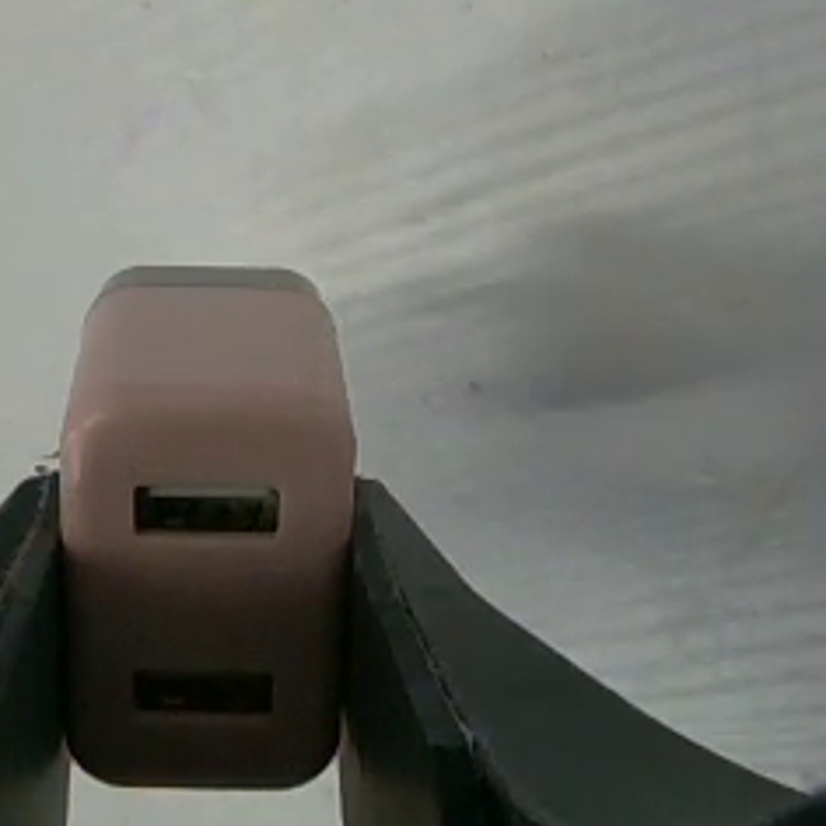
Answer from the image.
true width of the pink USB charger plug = 2.5 cm
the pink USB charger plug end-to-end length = 5.1 cm
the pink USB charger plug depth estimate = 12.4 cm
